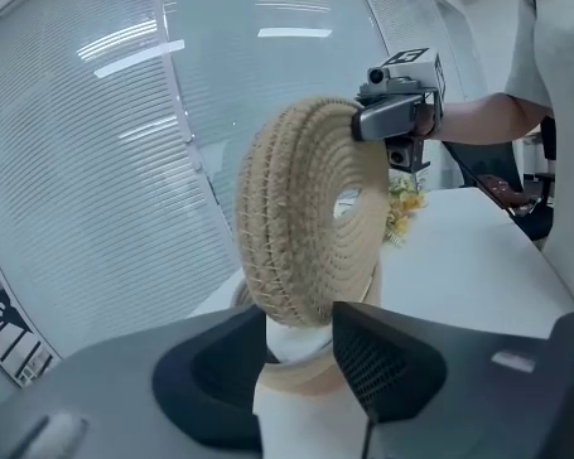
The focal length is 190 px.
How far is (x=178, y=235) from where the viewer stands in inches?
24.86

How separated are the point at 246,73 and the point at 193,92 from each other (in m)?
0.20

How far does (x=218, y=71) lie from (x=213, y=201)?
0.47 m

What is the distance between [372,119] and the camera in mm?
127

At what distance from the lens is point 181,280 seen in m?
0.67

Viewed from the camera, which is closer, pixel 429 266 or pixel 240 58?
pixel 429 266

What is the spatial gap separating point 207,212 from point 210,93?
415 millimetres

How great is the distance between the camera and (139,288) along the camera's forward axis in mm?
627

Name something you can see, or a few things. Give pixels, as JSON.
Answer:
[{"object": "box", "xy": [297, 368]}]

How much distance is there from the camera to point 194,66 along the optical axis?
1.610ft

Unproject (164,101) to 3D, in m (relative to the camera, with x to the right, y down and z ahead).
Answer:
(-0.419, -0.413, 0.496)

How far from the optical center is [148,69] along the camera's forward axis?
441 mm

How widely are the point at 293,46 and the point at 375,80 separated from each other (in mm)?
689

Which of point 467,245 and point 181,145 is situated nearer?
point 467,245

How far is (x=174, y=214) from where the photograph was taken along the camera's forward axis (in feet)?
2.00

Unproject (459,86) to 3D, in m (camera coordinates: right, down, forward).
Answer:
(1.534, -1.256, 1.011)

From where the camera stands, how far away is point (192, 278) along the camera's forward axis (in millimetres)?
682

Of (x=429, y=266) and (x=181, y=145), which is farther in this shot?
(x=181, y=145)
